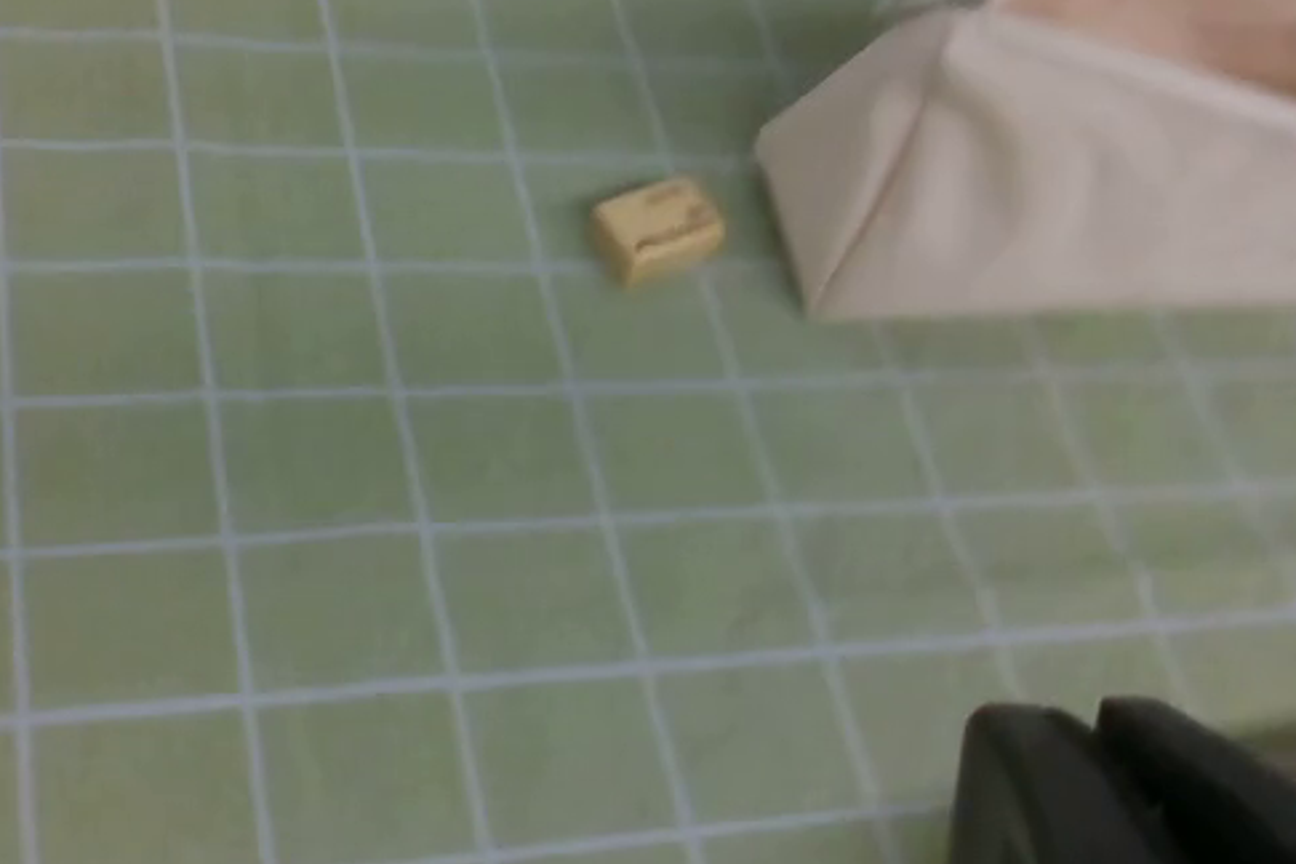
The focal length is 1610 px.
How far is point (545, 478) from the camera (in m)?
0.418
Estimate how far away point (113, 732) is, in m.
0.362
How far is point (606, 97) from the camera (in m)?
0.500
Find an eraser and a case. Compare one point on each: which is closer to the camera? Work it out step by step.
Eraser: pixel (654, 233), depth ≈ 46.3 cm
Case: pixel (1022, 156), depth ≈ 40.3 cm
Compare the depths: 40.3 < 46.3
Closer to the camera: case
